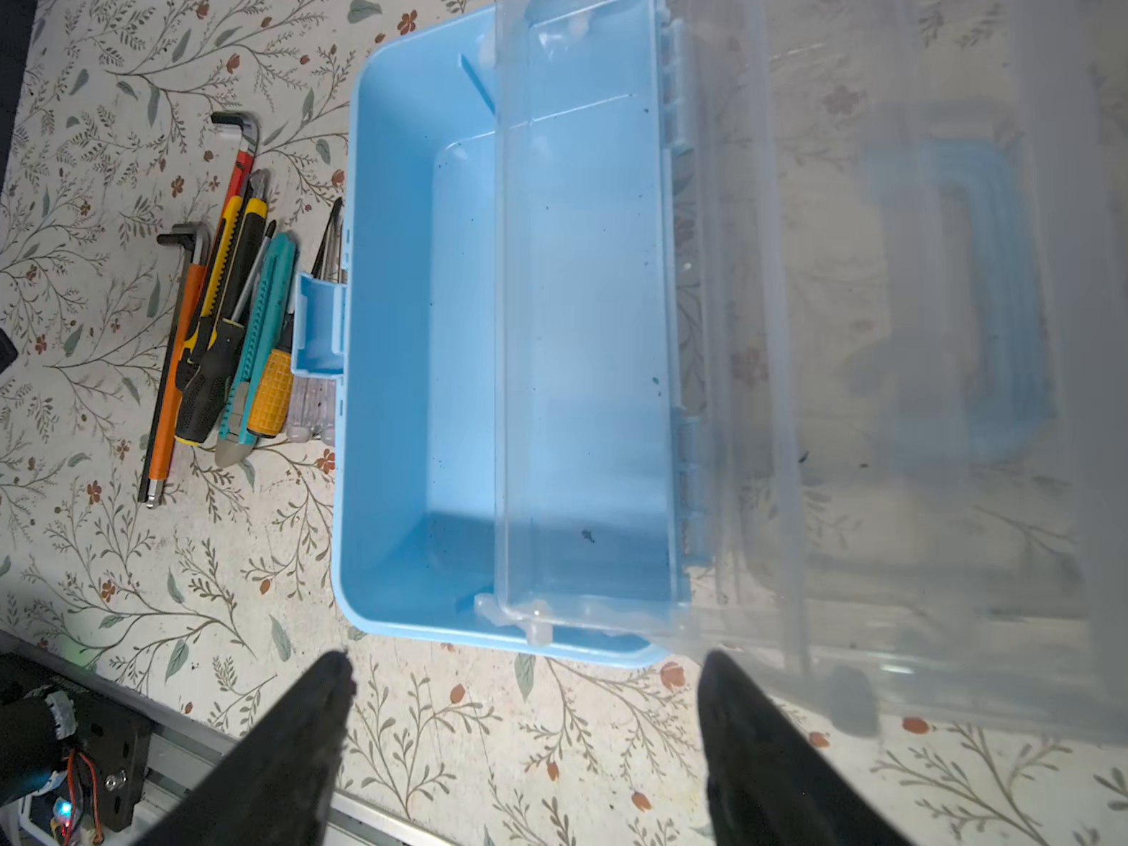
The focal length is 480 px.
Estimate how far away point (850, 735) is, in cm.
20.3
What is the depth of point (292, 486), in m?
0.328
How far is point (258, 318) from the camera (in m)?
0.344
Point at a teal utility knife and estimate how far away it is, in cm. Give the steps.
Position in the image: (236, 443)
Edge pixels: (230, 464), (283, 233)
Size in pixels = √((283 − 230)² + (464 − 233)²) = 237 px
Physical size ≈ 15.9 cm
Depth = focal length × physical size ÷ size in pixels = 480 × 15.9 ÷ 237 = 32.2 cm
